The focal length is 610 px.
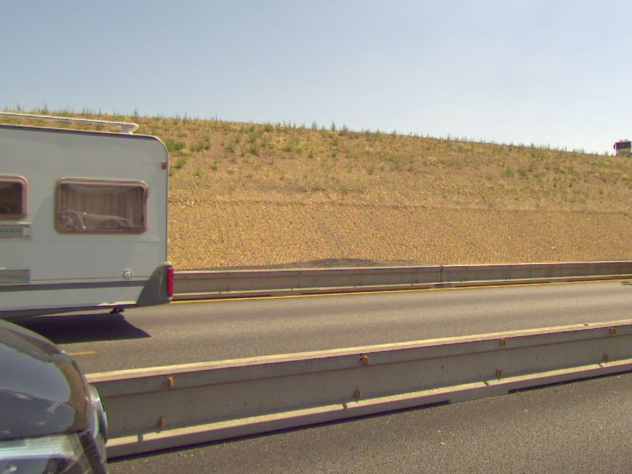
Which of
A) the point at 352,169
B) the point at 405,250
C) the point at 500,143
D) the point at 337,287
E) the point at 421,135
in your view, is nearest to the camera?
the point at 337,287

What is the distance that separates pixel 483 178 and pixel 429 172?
6652 millimetres

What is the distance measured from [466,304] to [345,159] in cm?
4695

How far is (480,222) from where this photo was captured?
48.4 m

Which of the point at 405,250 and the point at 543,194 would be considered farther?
the point at 543,194

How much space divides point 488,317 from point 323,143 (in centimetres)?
5050

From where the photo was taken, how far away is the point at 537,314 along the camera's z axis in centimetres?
980

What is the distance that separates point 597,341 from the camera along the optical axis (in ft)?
20.2

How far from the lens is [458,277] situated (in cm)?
1442

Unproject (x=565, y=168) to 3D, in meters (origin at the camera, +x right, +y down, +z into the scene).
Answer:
(31.08, -8.11, 73.72)

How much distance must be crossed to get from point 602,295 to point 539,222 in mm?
41728

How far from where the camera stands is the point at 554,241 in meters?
49.3

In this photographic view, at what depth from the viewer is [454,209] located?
162 ft

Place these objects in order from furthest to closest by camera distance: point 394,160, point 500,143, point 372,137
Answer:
1. point 500,143
2. point 372,137
3. point 394,160

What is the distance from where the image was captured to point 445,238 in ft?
145

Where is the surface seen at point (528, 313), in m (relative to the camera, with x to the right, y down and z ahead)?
(3.47, 1.18, 9.74)

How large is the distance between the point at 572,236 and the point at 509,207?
567cm

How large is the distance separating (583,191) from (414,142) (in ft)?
68.1

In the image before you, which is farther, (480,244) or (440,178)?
(440,178)

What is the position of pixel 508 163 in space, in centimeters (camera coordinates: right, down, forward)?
(2202, -798, 6795)

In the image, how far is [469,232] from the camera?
1829 inches

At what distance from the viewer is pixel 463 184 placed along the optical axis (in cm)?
5371

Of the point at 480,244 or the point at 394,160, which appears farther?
the point at 394,160
